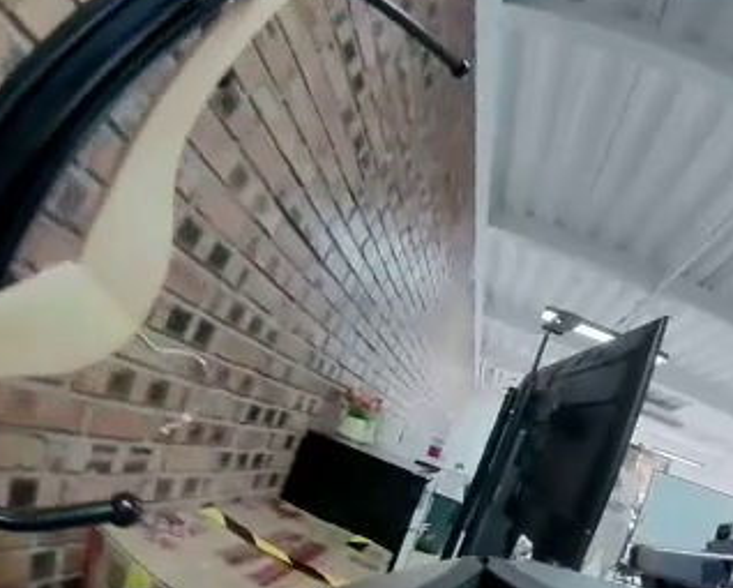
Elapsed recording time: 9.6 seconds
i need the depth for the brick wall @ (333, 238)
Round it.
around 91 cm
Does point (395, 409) fall at a range of less than 500 cm from the camera?
yes
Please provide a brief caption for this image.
Tilted view of an indoor workspace
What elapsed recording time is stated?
The stated elapsed recording time is 9.6 seconds.
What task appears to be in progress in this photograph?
No clear task is visible.
is point (420, 575) closer than 17 cm to the camera
yes
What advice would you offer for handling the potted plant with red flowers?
Hold it by its pot and keep it upright to avoid damaging the flowers.
